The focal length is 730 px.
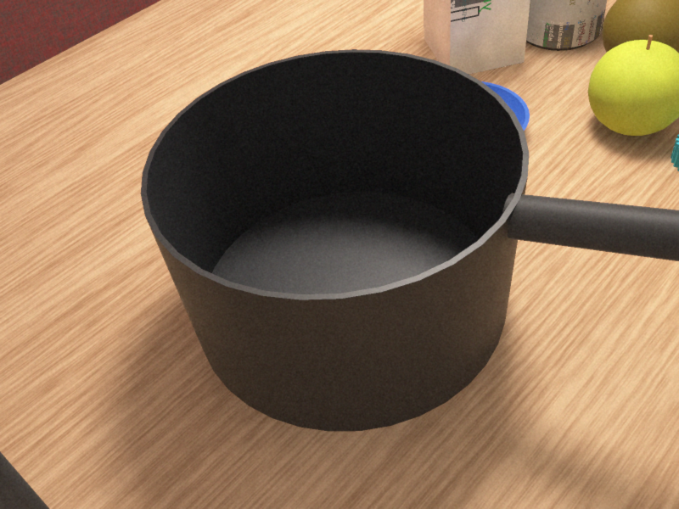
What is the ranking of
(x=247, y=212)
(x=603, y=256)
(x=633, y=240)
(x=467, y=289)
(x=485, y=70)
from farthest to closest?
(x=485, y=70) > (x=247, y=212) > (x=603, y=256) > (x=467, y=289) > (x=633, y=240)

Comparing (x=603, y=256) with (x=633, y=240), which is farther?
(x=603, y=256)

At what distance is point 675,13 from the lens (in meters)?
0.549

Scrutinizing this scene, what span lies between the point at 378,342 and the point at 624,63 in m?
0.301

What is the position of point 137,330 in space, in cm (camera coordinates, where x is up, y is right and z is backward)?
(-4.8, -12.7, -46.1)

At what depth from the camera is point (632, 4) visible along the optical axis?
1.832 feet

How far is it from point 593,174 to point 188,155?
28.4 cm

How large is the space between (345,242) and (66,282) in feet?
0.626

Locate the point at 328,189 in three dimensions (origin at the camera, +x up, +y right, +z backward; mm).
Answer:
(46, -8, -523)

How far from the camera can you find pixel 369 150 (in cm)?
49.8

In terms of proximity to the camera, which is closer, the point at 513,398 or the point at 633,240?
the point at 633,240

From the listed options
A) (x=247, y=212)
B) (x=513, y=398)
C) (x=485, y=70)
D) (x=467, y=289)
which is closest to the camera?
(x=467, y=289)

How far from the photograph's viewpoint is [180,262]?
338 millimetres

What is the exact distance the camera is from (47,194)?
563 millimetres

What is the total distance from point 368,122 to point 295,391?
0.195 metres

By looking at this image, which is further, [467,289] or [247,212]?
[247,212]

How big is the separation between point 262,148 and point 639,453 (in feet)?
0.939

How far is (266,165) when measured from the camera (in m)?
0.491

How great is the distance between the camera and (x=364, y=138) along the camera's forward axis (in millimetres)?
491

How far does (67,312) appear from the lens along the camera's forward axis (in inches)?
18.76

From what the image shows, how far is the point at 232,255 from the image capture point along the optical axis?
0.493m

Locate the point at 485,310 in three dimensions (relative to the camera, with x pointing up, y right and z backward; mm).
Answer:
(-28, 74, -371)

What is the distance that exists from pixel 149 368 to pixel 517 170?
242mm
